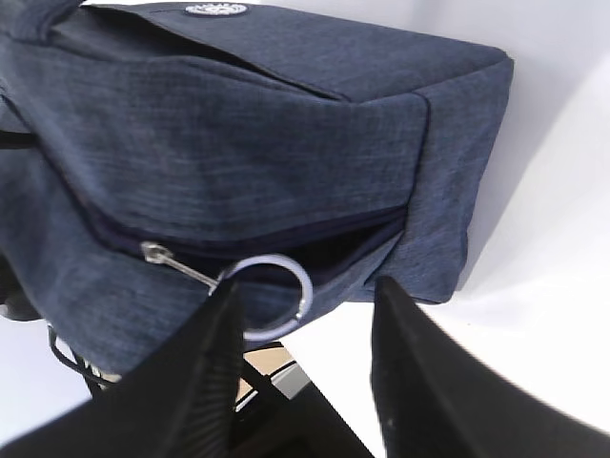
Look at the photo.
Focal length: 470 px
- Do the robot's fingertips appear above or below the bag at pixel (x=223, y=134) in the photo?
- Below
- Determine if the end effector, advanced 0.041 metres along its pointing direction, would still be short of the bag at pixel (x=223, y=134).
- Nope
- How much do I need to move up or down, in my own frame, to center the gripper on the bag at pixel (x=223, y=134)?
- Up by 0.040 metres
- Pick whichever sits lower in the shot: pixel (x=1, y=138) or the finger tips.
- The finger tips
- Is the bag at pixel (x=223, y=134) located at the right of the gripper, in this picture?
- Nope
